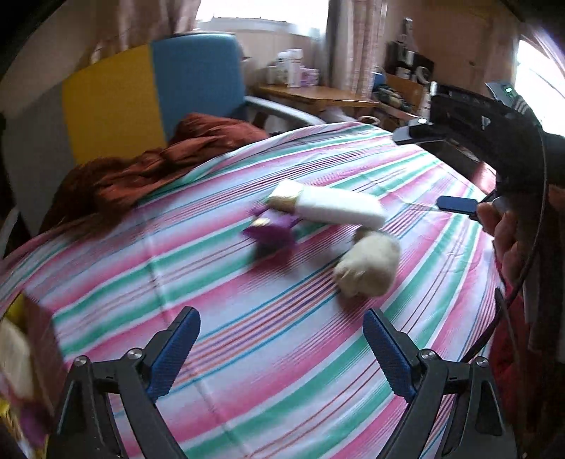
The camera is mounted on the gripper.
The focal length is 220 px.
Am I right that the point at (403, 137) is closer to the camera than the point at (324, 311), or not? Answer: yes
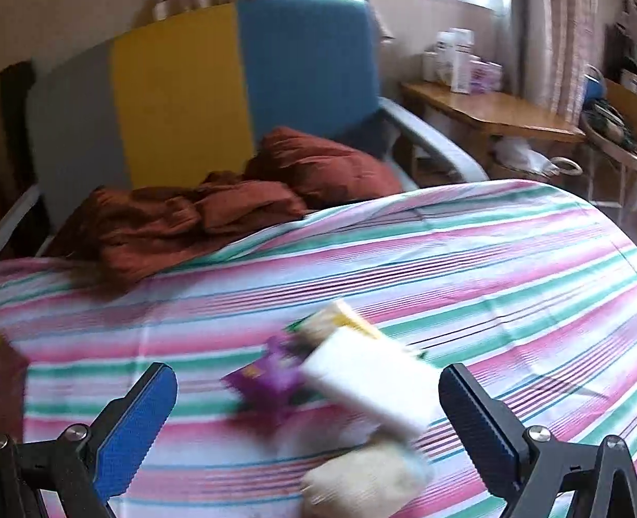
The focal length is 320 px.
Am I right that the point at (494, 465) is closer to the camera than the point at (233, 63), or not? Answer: yes
